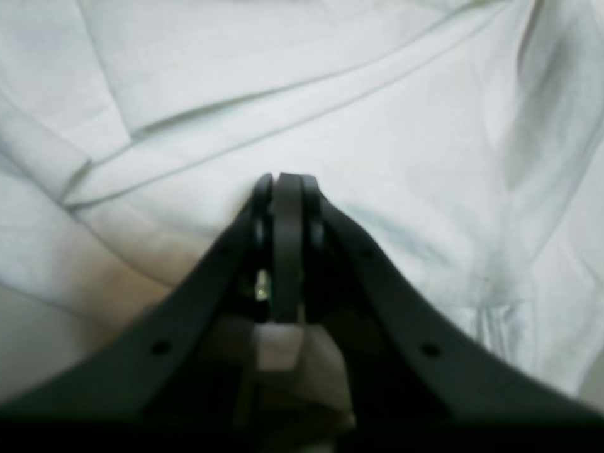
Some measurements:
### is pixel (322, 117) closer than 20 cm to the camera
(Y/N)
Y

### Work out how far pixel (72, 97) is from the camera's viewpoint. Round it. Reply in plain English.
The depth is 11 cm.

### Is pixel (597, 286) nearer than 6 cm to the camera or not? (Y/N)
N

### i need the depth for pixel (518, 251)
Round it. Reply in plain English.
Roughly 13 cm.

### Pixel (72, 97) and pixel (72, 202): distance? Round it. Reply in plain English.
That's roughly 3 cm.

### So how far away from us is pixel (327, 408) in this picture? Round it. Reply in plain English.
It's 12 cm away.

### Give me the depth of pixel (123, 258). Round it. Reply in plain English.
Maybe 11 cm.

